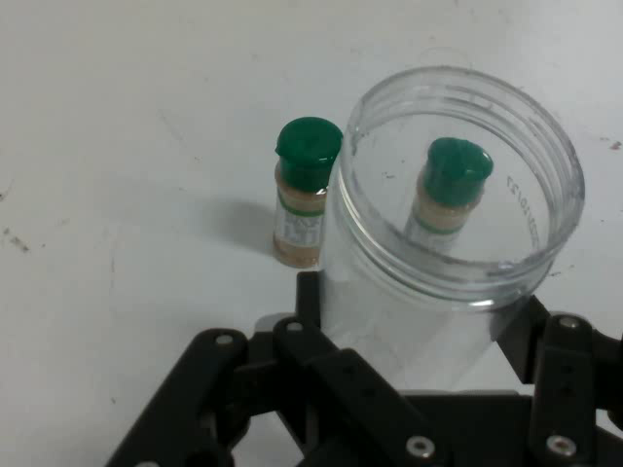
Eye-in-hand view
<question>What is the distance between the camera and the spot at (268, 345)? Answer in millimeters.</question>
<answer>~149 mm.</answer>
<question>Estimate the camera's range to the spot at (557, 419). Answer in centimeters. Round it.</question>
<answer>~11 cm.</answer>
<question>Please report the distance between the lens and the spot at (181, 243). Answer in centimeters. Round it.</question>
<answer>~39 cm.</answer>
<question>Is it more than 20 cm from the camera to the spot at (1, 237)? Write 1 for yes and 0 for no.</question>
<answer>1</answer>
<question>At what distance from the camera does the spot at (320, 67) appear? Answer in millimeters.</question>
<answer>~498 mm.</answer>
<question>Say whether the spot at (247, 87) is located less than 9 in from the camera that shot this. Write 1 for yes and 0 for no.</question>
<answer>0</answer>
